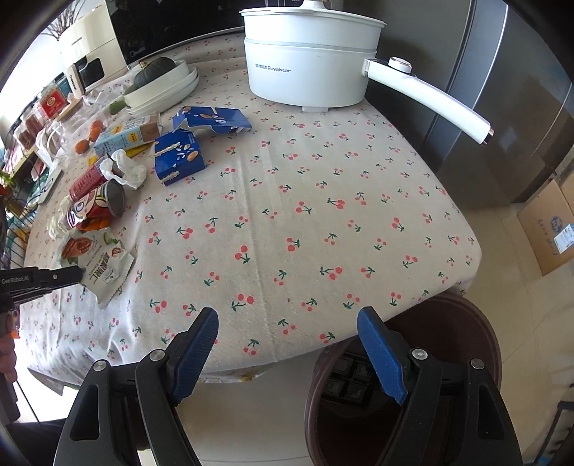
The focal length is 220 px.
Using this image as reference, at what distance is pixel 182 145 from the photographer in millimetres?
227

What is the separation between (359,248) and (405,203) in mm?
87

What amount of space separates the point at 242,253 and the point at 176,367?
5.10 inches

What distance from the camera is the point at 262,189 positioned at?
0.727 ft

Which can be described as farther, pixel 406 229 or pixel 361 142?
pixel 361 142

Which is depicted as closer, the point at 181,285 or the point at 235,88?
the point at 181,285

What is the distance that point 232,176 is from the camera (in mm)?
231

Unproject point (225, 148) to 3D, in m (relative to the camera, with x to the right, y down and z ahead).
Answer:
(-0.081, -0.133, 0.255)

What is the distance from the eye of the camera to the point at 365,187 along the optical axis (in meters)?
0.225

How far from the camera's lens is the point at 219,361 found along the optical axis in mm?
149

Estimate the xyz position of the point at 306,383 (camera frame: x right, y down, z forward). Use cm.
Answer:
(3.9, 27.8, 41.0)

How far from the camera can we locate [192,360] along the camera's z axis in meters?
0.076

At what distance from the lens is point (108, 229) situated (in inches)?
7.61

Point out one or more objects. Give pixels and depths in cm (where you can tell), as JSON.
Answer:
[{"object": "steel fridge", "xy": [502, 90]}, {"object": "dark round bin", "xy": [448, 323], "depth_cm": 22.4}, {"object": "white electric pot", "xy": [309, 68], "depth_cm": 22.4}, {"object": "green squash", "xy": [154, 71]}]

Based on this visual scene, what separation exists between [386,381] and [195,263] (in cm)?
17.0

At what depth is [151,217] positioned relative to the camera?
0.206 metres

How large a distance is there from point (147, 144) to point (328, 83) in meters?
0.295

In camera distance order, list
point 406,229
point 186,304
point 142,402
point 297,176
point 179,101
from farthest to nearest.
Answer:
1. point 179,101
2. point 297,176
3. point 406,229
4. point 186,304
5. point 142,402
